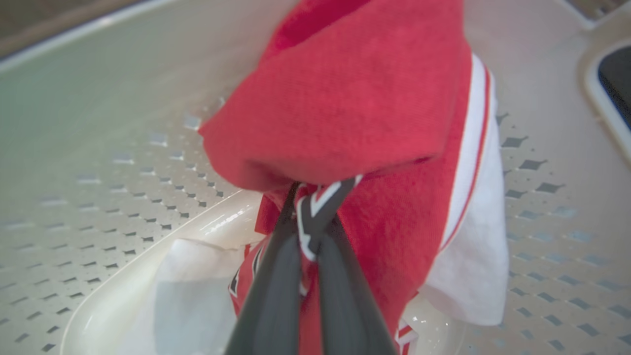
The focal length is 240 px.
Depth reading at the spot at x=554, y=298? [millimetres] 114 mm.
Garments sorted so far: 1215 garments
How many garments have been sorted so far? A total of 1215 garments have been sorted so far.
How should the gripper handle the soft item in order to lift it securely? Pinch a thick fold firmly and lift slowly.
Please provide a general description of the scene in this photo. A red fabric item with white and dark trim is bunched up at the dark fingers of a gripper. Beneath and around it is a pale, perforated plastic basket, with some white material also visible. The view is slightly hazy.
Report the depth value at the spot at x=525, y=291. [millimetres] 127 mm.
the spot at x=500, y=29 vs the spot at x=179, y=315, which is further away The spot at x=179, y=315.
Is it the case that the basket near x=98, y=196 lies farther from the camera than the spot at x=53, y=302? No.
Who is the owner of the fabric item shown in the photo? The photo does not reveal this.
